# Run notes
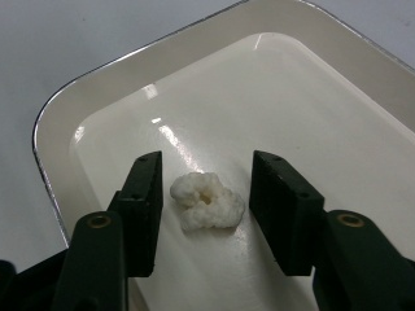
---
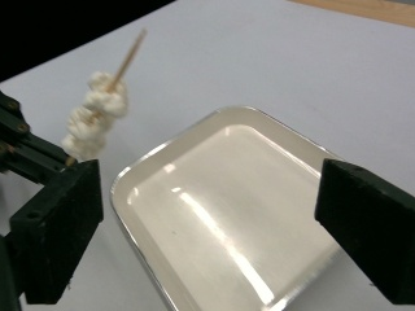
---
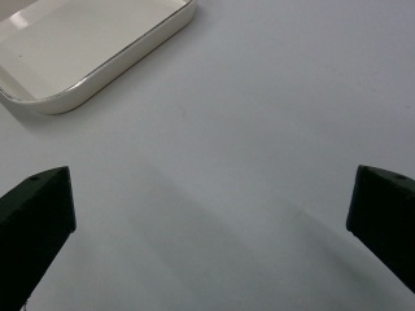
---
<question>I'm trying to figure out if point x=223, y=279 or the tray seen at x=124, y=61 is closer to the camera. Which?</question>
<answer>Point x=223, y=279.</answer>
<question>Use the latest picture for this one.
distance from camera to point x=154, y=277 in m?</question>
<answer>0.110 meters.</answer>
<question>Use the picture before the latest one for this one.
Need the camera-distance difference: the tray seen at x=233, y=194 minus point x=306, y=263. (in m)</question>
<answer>0.041 meters.</answer>
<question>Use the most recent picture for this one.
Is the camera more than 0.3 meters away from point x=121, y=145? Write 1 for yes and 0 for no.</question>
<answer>0</answer>
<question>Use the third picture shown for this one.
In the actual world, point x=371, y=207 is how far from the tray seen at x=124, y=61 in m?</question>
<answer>0.145 meters.</answer>
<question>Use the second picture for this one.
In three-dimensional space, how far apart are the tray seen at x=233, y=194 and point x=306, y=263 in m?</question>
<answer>0.068 meters.</answer>
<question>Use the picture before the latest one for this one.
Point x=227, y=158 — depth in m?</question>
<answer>0.246 meters.</answer>
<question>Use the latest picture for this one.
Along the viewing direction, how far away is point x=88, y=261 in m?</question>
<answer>0.114 meters.</answer>
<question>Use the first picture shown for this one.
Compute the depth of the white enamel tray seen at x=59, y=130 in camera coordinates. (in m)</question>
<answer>0.122 meters.</answer>
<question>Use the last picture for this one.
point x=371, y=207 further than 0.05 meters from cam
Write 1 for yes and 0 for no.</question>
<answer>1</answer>
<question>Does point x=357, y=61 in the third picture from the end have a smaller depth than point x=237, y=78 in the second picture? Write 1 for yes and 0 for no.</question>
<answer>1</answer>
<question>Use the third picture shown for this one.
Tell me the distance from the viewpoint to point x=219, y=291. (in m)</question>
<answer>0.107 meters.</answer>
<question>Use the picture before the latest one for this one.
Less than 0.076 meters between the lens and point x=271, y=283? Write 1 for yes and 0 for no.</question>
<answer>0</answer>
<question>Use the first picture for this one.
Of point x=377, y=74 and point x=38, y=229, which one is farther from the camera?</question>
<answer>Point x=377, y=74.</answer>
